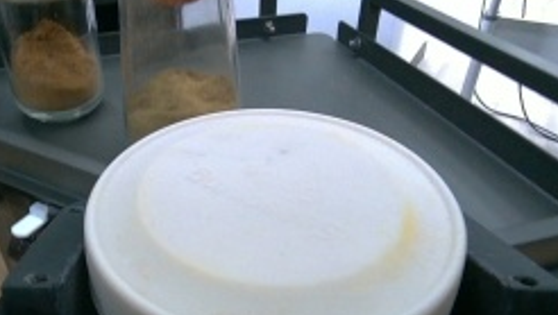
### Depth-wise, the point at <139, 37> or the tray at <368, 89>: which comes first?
Between the point at <139, 37> and the tray at <368, 89>, the one that comes first in depth is the point at <139, 37>.

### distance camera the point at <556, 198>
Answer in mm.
The point at <556, 198> sits 241 mm from the camera.

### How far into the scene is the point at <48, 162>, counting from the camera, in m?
In camera coordinates, the point at <48, 162> has a depth of 0.217 m.

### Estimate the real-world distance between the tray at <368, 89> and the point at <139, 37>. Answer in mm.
The distance separating the tray at <368, 89> and the point at <139, 37> is roughly 168 mm.

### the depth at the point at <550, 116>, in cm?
The camera sees the point at <550, 116> at a depth of 213.1 cm.

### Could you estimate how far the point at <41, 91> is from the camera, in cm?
Seen from the camera, the point at <41, 91> lies at a depth of 27.0 cm.

